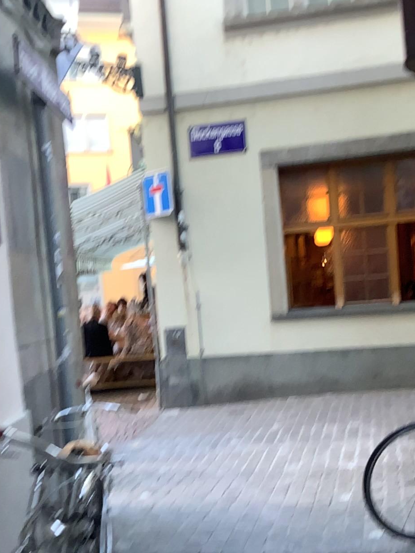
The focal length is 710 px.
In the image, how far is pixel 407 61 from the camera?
332cm

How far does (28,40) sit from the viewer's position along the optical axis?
14.3 feet

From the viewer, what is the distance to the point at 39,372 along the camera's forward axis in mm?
4043

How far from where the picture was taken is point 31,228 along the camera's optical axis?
420cm

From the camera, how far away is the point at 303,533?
408 cm

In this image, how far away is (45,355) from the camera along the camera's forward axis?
4.21 meters

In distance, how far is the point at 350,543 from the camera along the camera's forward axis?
12.6ft

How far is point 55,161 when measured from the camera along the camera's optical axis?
4647mm

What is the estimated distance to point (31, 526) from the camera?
191 centimetres

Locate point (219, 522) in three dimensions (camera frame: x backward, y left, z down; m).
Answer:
(-4.40, -0.08, 1.55)
